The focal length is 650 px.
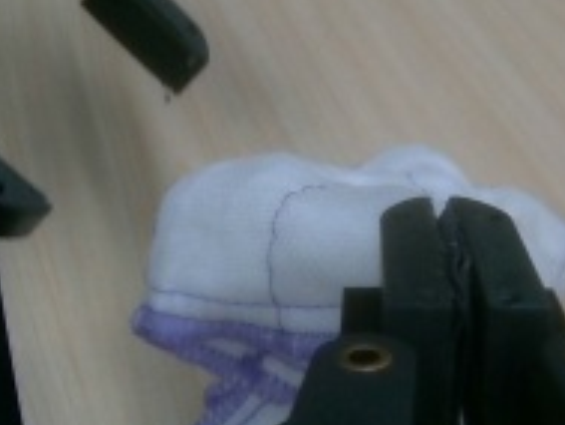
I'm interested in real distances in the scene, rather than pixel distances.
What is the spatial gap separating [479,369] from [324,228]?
0.138 ft

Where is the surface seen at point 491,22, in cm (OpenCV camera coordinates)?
(9.5, -8.7, 28.5)

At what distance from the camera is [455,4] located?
0.961 feet

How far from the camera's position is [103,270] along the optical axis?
0.22 metres

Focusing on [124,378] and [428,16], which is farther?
[428,16]

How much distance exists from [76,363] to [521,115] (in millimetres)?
184

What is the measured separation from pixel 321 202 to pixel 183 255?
0.04 metres

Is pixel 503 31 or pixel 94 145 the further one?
pixel 503 31

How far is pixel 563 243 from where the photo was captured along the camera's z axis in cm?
20.1

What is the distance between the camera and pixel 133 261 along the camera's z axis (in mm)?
224

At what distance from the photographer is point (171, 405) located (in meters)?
0.20

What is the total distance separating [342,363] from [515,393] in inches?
0.87

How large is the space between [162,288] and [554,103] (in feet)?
0.61

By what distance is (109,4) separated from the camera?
20.5 cm

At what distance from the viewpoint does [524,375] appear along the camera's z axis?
2.77 inches

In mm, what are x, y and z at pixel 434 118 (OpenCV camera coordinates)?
(61, -38, 253)

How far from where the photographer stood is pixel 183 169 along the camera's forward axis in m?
0.24

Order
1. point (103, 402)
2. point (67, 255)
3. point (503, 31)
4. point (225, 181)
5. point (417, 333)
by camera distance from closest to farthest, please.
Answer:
point (417, 333)
point (225, 181)
point (103, 402)
point (67, 255)
point (503, 31)

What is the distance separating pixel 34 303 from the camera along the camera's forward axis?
21.7cm

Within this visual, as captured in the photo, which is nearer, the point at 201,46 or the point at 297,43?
the point at 201,46

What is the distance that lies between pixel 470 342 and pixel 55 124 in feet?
0.71

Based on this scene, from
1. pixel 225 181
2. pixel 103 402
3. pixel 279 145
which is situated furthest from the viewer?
pixel 279 145

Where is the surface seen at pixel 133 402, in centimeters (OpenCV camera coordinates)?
(-4.2, 5.5, 19.6)
